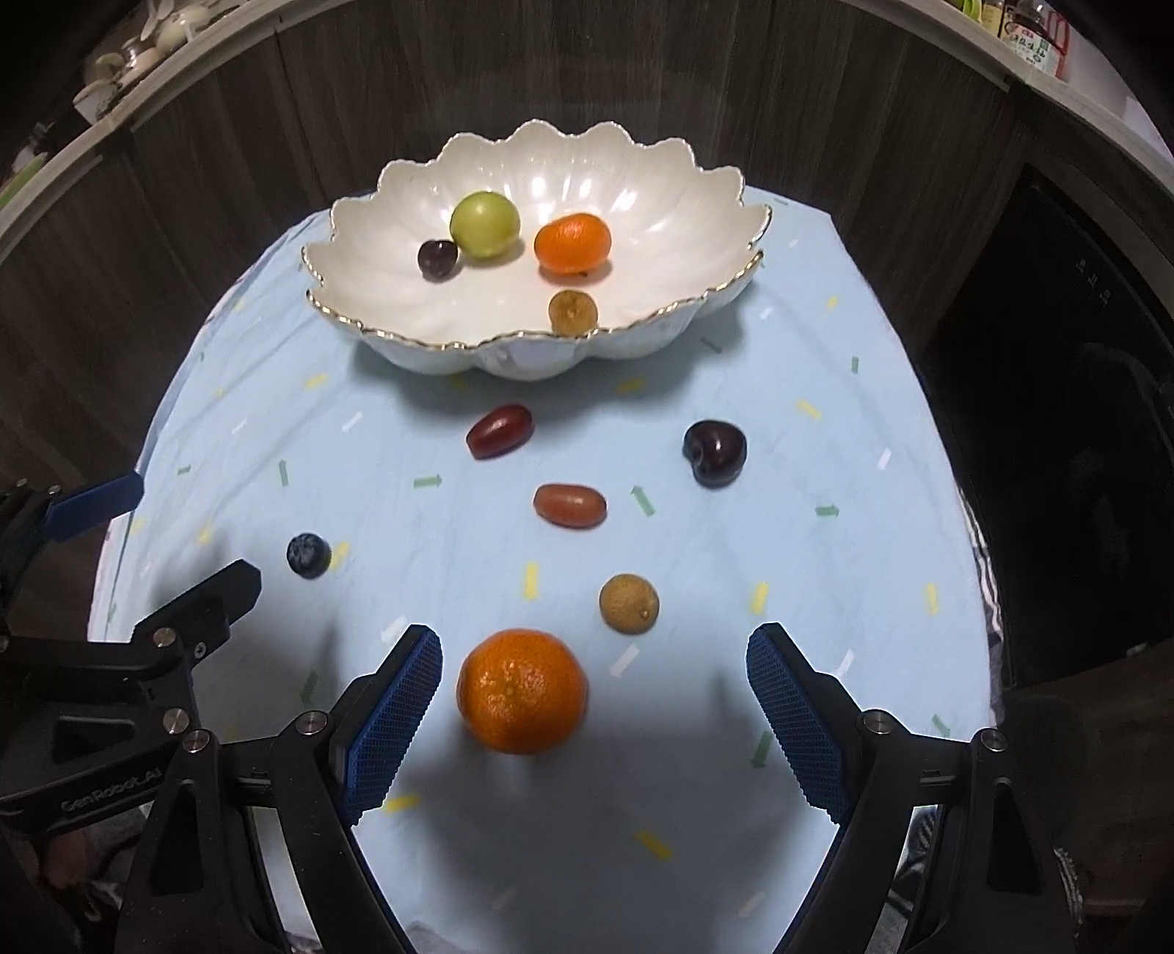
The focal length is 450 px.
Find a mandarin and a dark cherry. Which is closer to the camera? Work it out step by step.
Mandarin: pixel (519, 687), depth ≈ 13.7 cm
Dark cherry: pixel (715, 445), depth ≈ 19.4 cm
Comparison: 13.7 < 19.4
Closer: mandarin
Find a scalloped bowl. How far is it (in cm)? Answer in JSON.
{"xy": [687, 249], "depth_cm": 26.9}
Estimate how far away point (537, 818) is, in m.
0.142
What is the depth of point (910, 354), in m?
0.661
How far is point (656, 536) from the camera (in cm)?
19.6
